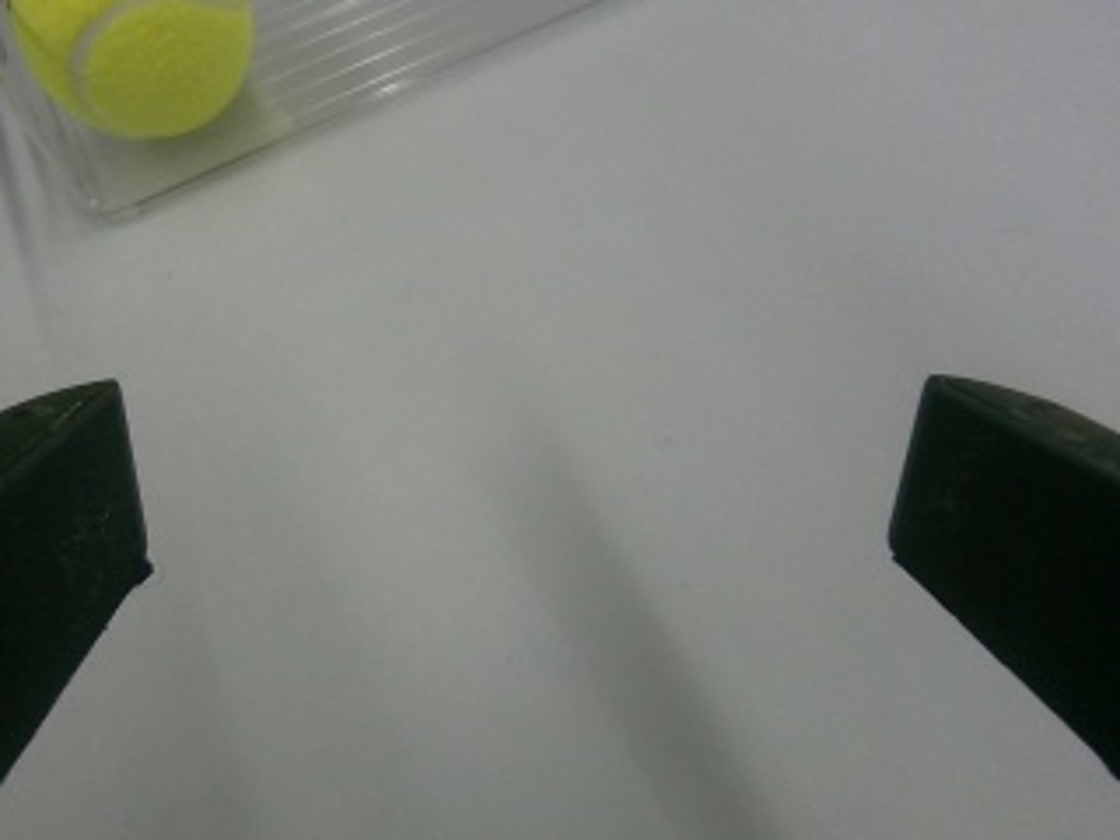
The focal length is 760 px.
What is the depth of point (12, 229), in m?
0.243
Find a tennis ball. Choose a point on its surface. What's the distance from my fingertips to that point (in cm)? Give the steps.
Where the fingertips would meet: at (521, 463), depth ≈ 11.2 cm
Tennis ball: at (138, 61), depth ≈ 20.5 cm
Ahead = object depth − fingertip depth = 20.5 − 11.2 = 9.3 cm
Right of the fingertips ≈ -9.6 cm
Down from the fingertips ≈ -10.4 cm
Straight-line distance = √(ahead² + right² + down²) = √(9.3² + (-9.6)² + (-10.4)²) = 16.9 cm
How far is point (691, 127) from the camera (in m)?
0.232
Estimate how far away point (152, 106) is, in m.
0.217
